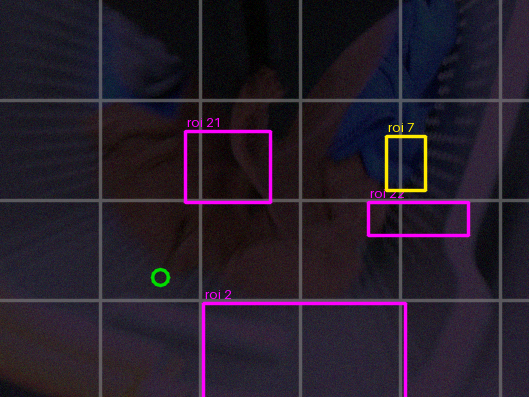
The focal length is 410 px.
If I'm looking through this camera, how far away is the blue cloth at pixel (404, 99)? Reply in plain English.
It's about 277 mm away.

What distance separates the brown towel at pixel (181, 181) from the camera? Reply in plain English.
Around 320 mm.

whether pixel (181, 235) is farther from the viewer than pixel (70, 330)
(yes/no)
Yes.

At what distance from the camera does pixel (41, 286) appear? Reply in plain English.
Somewhere near 245 mm.

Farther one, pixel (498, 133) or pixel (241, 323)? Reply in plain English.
It's pixel (241, 323).

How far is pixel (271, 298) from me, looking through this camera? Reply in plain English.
Roughly 300 mm from the viewpoint.

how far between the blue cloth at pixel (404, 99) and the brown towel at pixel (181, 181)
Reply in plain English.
Best guess: 173 mm.

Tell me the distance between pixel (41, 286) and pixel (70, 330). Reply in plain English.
Around 34 mm.

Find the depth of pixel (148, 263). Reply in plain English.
I'd say 314 mm.

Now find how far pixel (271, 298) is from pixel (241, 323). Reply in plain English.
Roughly 40 mm in a straight line.

